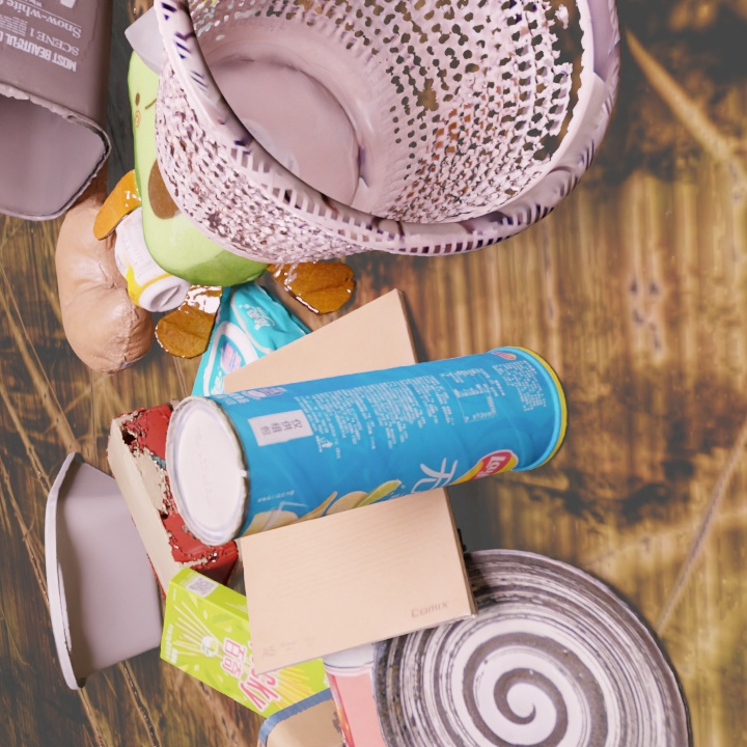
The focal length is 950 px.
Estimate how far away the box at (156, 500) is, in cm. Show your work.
Edge pixels: (145, 407), (220, 583)
Physical size ≈ 17.0 cm
Size in the image = √((220 - 145)² + (583 - 407)²) = 191 px
Depth = focal length · physical size / size in the image = 950 · 17.0 / 191 = 84.6 cm
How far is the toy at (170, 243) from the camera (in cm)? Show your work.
Edge pixels: (126, 72), (352, 296)
Physical size ≈ 22.6 cm
Size in the image = √((352 - 126)² + (296 - 72)²) = 318 px
Depth = focal length · physical size / size in the image = 950 · 22.6 / 318 = 67.5 cm
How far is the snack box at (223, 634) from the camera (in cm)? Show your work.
Edge pixels: (164, 599), (325, 689)
Physical size ≈ 14.5 cm
Size in the image = √((325 - 164)² + (689 - 599)²) = 184 px
Depth = focal length · physical size / size in the image = 950 · 14.5 / 184 = 74.9 cm
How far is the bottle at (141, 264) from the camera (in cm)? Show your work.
Edge pixels: (122, 218), (179, 307)
Physical size ≈ 9.2 cm
Size in the image = √((179 - 122)² + (307 - 218)²) = 106 px
Depth = focal length · physical size / size in the image = 950 · 9.2 / 106 = 82.5 cm
